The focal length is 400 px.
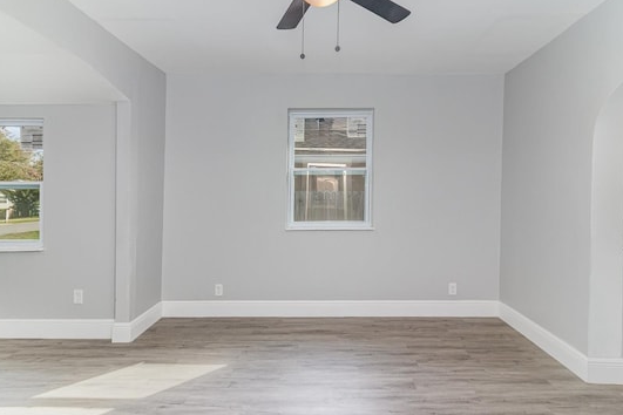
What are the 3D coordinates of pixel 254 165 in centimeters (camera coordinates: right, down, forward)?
(-61, -45, 426)

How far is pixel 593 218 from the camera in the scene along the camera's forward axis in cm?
271

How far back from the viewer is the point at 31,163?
3.84 m

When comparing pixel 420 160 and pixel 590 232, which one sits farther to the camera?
pixel 420 160

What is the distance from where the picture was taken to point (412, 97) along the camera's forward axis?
4180 mm

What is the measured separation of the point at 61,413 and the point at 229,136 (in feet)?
9.02

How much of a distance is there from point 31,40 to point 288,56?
195cm

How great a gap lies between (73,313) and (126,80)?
2.20m

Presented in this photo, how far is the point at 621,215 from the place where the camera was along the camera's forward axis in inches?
105

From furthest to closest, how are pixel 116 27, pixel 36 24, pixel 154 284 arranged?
pixel 154 284
pixel 116 27
pixel 36 24

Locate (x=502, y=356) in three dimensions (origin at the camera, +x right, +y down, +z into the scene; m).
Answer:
(1.55, 1.21, 3.19)

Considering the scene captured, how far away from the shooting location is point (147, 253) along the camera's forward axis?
394 centimetres

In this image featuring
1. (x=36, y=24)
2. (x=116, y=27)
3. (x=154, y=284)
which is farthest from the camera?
(x=154, y=284)

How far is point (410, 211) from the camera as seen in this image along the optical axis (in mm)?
4222

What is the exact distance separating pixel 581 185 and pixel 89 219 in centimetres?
417

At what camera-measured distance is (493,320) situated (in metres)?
4.09

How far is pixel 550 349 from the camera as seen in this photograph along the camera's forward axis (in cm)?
319

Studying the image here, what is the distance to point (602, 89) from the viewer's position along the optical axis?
258cm

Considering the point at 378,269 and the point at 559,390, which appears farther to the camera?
the point at 378,269

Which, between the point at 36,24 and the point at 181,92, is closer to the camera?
the point at 36,24

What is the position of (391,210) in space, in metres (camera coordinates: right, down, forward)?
(0.86, 0.03, 4.23)

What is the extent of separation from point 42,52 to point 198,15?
1.04m

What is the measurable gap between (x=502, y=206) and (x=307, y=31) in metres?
2.70
